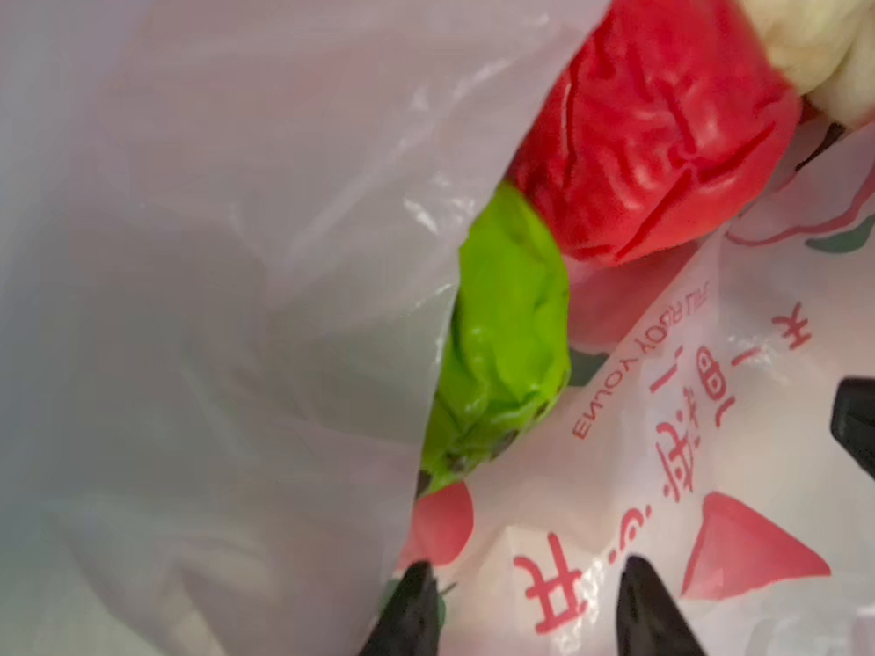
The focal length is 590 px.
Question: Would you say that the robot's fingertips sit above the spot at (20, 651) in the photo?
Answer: yes

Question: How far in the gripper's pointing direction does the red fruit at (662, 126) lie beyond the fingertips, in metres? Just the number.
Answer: 0.053

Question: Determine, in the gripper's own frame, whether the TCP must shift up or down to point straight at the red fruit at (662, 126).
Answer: up

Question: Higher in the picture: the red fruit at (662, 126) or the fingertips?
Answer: the red fruit at (662, 126)

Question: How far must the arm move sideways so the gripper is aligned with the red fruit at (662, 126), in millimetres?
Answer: right by 29

